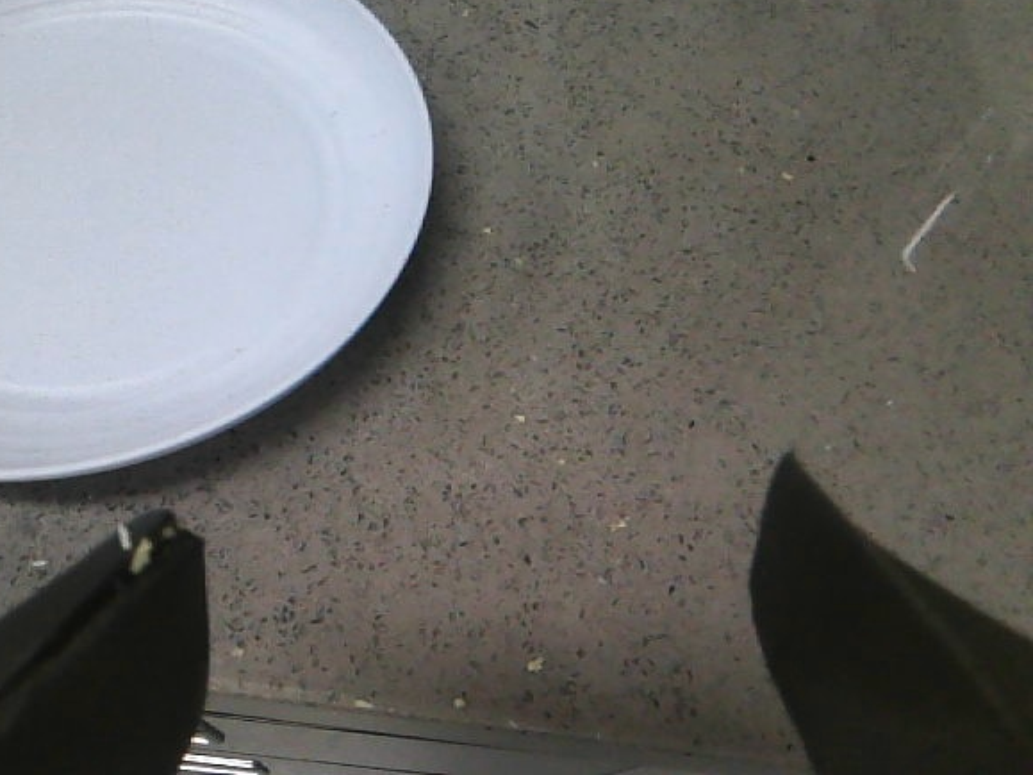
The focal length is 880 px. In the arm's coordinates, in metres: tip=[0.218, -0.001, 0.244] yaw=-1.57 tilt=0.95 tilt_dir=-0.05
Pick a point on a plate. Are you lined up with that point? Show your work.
Plate: pixel (163, 136)
Spot straight below the gripper: (446, 737)
Offset right in the image ≈ -0.103 m
Offset up in the image ≈ 0.198 m
Image right, in the arm's axes = (cos(yaw), sin(yaw)) = (cos(-1.57), sin(-1.57)) = (0.001, -1.000)
Image up, in the arm's axes = (-sin(yaw), cos(yaw)) = (1.000, 0.001)
Move = offset right · image right + offset up · image up = -0.103 · (0.001, -1.000) + 0.198 · (1.000, 0.001) = (0.198, 0.103) m
Target = tip + move = (0.218, -0.001) + (0.198, 0.103) = (0.416, 0.102) m
Length of the move = √(0.198² + 0.103²) = 0.223 m
Lined up (within 0.02 m)? 0.223 ≥ 0.02, so no
